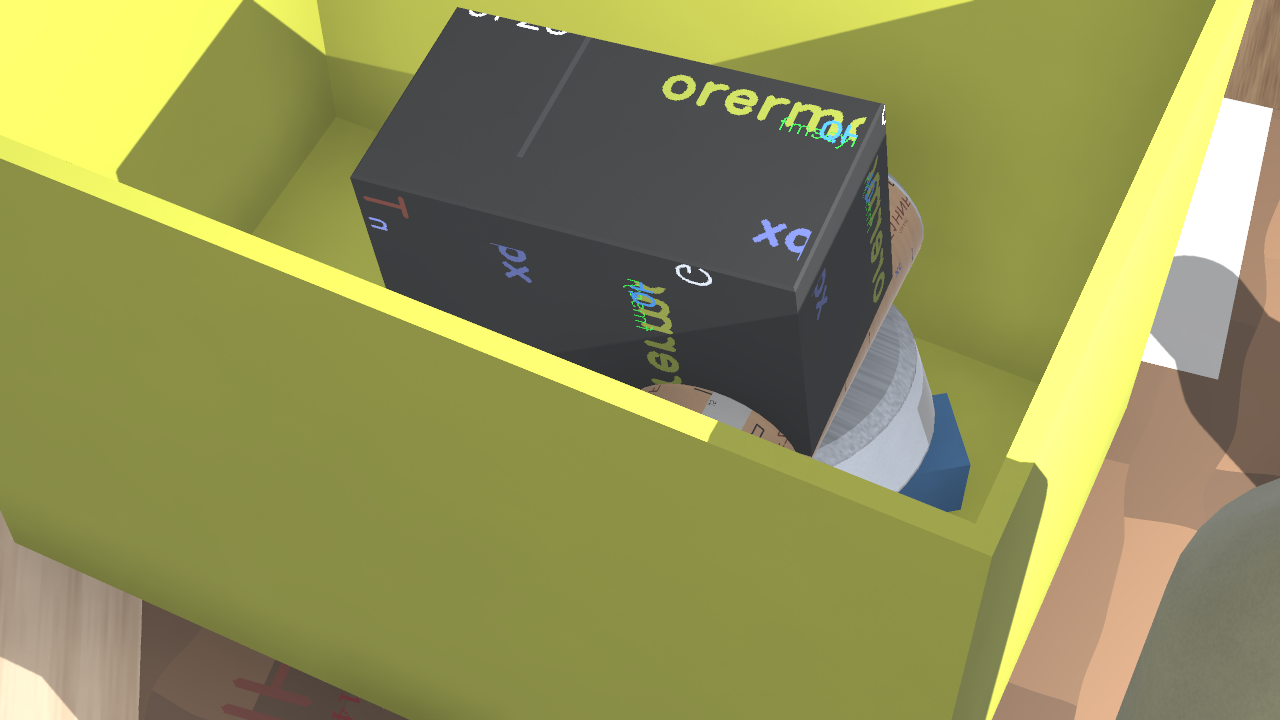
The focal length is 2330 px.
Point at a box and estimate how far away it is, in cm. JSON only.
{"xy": [637, 213], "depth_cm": 59.9}
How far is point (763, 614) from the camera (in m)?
0.547
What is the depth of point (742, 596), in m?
0.545
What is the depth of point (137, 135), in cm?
70.2
